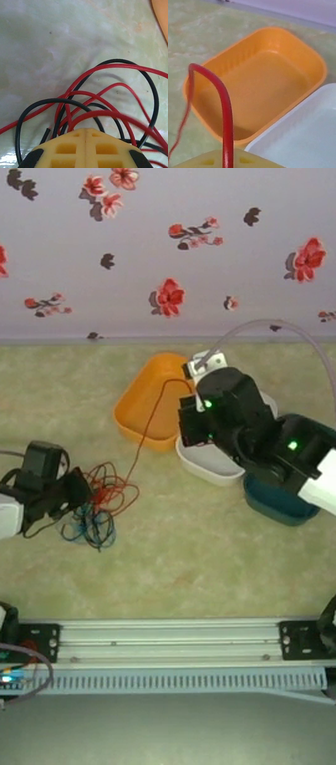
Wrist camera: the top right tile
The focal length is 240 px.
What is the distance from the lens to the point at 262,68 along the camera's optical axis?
50.6 centimetres

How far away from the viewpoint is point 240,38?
553 mm

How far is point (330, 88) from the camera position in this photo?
0.425m

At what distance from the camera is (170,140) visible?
1.372 ft

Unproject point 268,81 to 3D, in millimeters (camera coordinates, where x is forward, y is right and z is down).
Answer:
(489, 33, -5)

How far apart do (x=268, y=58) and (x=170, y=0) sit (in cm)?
32.2

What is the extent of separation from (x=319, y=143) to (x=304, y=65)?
150 mm

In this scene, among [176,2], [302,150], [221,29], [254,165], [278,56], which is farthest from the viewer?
[176,2]

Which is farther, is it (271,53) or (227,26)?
(227,26)

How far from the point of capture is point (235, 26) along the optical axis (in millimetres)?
572

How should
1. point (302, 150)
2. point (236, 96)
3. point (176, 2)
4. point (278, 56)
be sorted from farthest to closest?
point (176, 2), point (278, 56), point (236, 96), point (302, 150)

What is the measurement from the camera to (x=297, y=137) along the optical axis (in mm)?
433

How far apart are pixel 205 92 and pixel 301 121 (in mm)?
186

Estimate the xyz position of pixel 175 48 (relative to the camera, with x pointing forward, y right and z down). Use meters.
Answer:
(0.529, -0.176, -0.082)

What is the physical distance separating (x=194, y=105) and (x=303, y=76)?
223 millimetres

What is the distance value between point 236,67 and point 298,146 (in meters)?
0.194

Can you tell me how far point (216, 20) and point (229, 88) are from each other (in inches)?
7.92

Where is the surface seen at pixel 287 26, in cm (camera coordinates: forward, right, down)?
(57.9, 8.3, -13.8)

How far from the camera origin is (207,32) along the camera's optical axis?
558 mm

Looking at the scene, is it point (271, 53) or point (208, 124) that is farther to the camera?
point (271, 53)

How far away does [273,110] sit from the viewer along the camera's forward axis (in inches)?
17.98

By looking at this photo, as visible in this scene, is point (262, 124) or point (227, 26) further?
point (227, 26)

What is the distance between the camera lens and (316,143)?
429 mm
